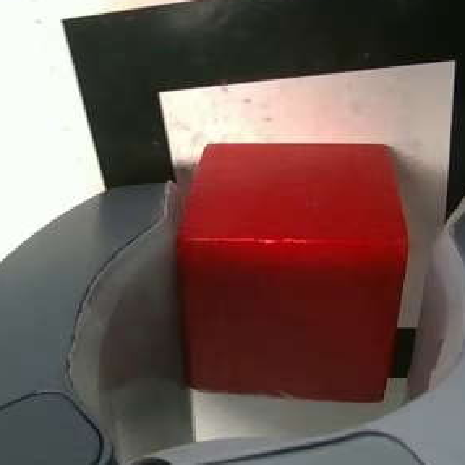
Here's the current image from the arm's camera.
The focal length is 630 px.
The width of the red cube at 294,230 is 38 mm.
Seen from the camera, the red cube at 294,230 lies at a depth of 110 mm.
